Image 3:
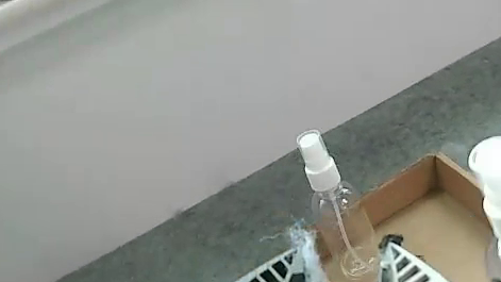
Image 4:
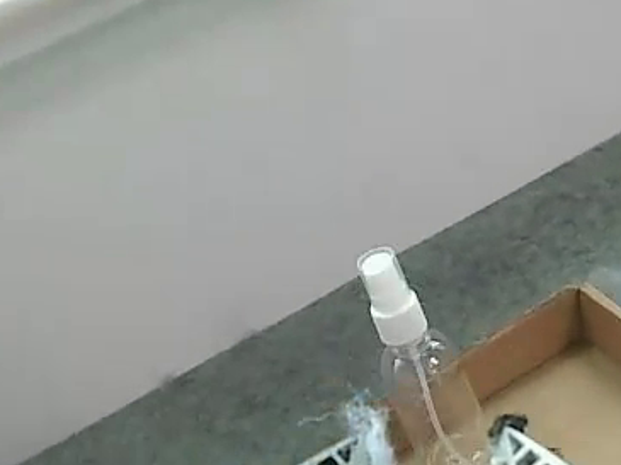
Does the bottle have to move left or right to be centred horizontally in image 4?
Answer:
Left
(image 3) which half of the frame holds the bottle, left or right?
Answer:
Right
